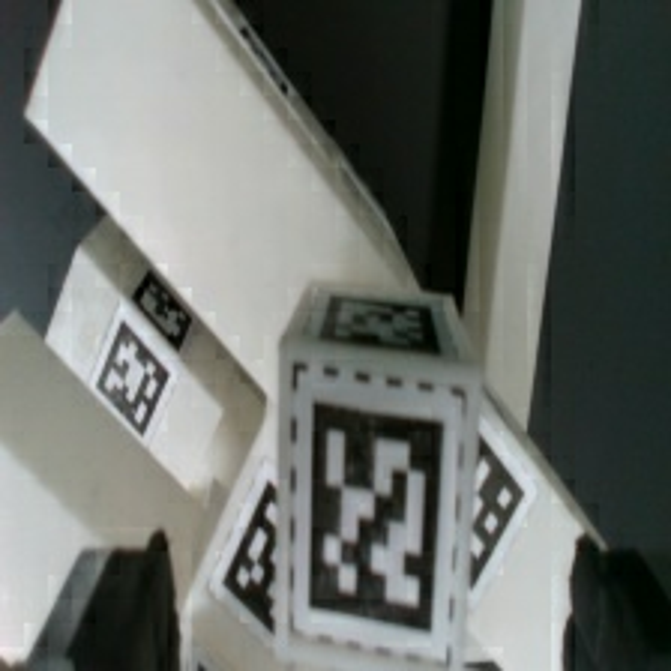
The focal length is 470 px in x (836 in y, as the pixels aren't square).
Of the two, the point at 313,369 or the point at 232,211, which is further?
the point at 232,211

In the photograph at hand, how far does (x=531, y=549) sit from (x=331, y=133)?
12.0 cm

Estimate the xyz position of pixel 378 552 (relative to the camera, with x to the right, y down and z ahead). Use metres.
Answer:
(0.006, 0.020, 0.075)

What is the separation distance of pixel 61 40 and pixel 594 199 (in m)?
0.205

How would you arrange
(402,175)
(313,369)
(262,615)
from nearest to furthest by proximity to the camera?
(313,369) < (262,615) < (402,175)

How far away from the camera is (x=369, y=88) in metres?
0.194

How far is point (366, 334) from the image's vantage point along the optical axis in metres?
0.079

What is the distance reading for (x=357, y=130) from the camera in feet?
0.646

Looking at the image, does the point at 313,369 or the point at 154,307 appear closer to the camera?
the point at 313,369

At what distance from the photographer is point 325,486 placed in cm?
7.4

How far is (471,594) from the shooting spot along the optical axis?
0.408 feet

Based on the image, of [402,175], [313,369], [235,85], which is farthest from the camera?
[402,175]

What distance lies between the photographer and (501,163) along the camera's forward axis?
0.583ft

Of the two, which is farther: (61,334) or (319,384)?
(61,334)

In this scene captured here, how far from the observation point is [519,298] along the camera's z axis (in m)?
0.182

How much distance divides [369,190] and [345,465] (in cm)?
13.7

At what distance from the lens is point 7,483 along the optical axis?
110mm

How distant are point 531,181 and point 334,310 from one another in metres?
0.116

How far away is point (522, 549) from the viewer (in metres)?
0.123

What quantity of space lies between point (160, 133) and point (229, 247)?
0.019m

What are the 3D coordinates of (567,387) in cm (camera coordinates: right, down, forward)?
(10.8, 1.5, 22.6)

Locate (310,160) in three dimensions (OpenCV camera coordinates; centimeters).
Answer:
(-0.6, -2.0, 9.9)

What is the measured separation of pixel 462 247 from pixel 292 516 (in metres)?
0.152
